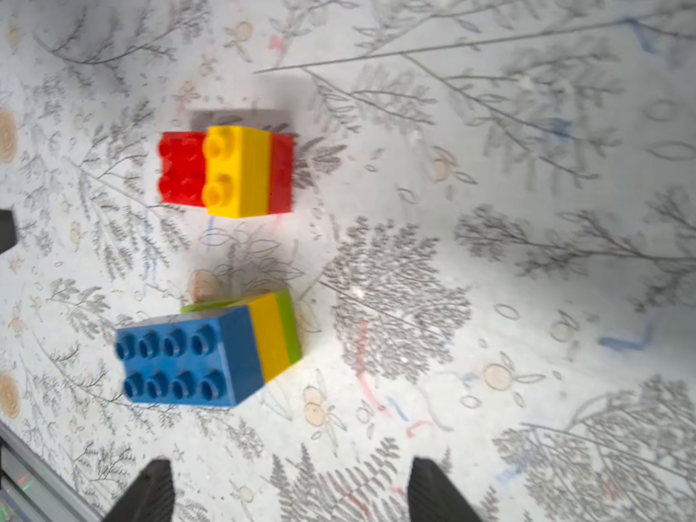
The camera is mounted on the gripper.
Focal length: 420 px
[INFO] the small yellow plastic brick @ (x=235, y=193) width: 2.5cm
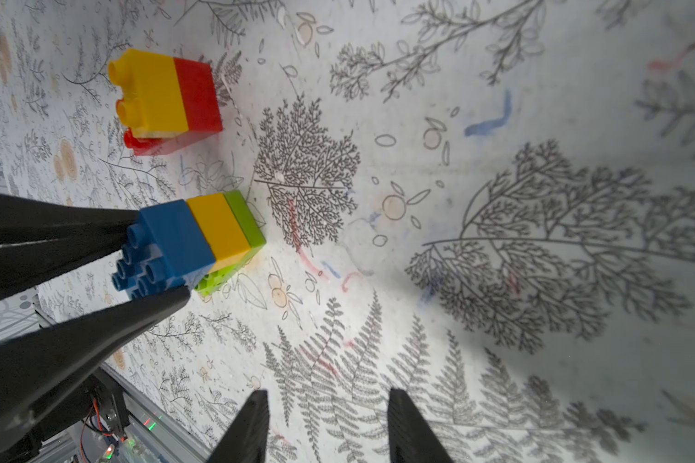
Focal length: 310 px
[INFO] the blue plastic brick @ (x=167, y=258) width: 4.2cm
